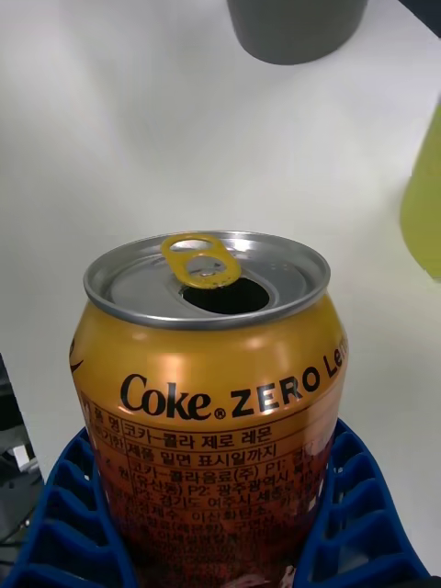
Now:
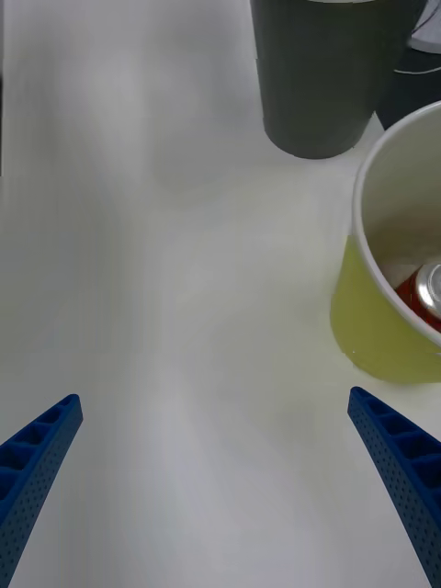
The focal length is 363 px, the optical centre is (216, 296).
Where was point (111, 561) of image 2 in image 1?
out of view
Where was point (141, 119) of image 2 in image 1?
[93, 91]
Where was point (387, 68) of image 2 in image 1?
out of view
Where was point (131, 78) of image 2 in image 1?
[63, 48]
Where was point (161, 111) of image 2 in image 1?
[112, 74]
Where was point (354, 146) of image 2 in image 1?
[359, 31]
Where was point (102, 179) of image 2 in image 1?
[72, 175]
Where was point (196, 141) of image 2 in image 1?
[165, 94]
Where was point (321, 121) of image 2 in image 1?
[318, 2]
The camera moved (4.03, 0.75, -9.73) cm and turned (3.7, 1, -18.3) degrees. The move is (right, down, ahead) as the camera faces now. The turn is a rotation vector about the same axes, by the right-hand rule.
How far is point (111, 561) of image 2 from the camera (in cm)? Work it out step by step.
In image 1: out of view, so can't triangulate
Depth by eye ≈ 37.5 cm
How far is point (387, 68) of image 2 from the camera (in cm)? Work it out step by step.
In image 1: out of view, so can't triangulate
Depth by eye ≈ 40.4 cm
